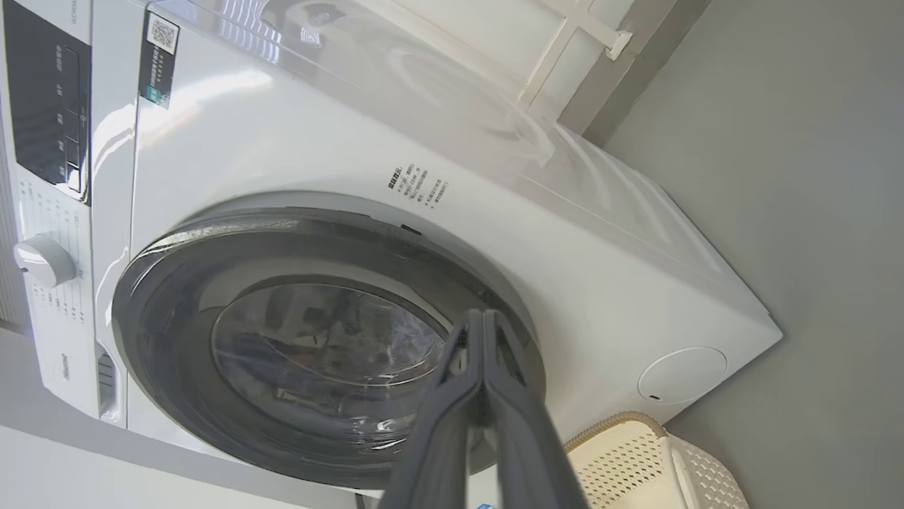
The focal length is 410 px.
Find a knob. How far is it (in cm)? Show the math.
Pixel: (44, 260)
Endpoints: (32, 236), (57, 285)
Apparent span = √((57 − 32)² + (285 − 236)²) = 55 px
Real span ≈ 5.1 cm
Distance = focal length × real span / apparent span = 410 × 5.1 / 55 = 38.0 cm
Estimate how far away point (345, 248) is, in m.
0.325
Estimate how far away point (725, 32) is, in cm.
78.7
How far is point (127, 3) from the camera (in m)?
0.263
